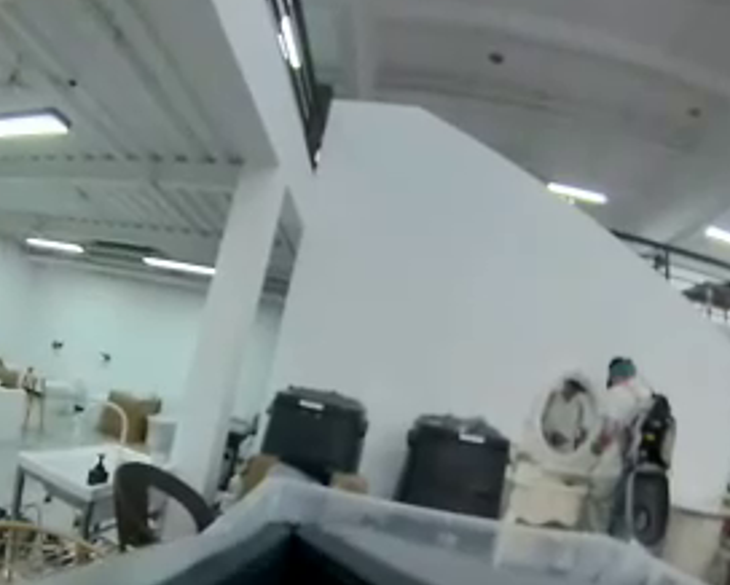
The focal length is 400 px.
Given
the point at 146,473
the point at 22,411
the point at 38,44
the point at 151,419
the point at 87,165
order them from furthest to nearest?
the point at 151,419 > the point at 22,411 > the point at 87,165 > the point at 38,44 > the point at 146,473

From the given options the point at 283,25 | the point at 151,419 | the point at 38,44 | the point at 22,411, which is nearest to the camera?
the point at 38,44

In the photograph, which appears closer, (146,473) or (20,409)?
(146,473)

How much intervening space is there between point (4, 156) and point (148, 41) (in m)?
2.796

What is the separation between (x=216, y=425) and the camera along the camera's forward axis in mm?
2034

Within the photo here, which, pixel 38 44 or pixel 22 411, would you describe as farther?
pixel 22 411

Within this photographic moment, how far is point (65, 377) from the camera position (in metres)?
5.016

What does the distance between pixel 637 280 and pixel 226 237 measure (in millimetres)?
3349

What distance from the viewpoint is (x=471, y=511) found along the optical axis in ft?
6.929

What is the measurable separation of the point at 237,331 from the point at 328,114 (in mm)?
2486

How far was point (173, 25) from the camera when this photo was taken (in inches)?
54.52

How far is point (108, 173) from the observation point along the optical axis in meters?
2.997

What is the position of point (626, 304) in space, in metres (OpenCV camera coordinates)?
(2.225, 0.075, 3.253)

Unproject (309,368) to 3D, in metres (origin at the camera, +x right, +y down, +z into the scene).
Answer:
(-0.413, 0.587, 3.038)

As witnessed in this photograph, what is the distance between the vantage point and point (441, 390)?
3023 mm

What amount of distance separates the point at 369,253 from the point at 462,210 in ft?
2.878

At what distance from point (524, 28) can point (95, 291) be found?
7352 millimetres

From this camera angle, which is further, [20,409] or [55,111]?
[20,409]

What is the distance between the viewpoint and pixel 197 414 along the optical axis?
2040 mm

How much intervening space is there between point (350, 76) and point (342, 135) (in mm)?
2070

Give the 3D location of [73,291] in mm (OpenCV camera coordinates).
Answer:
(-4557, -87, 5337)

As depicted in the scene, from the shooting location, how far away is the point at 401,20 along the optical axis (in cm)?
529.8

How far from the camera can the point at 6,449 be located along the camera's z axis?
10.255 ft
